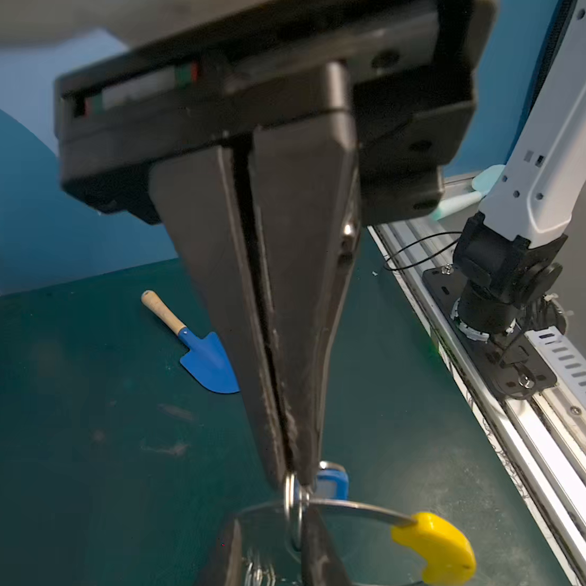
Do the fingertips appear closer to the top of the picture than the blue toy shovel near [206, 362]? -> no
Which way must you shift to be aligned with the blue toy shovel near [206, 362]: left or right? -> left
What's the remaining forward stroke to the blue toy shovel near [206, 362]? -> 33.6 centimetres
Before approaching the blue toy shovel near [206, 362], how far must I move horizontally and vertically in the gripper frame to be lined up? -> left: 7.4 centimetres; down: 16.4 centimetres
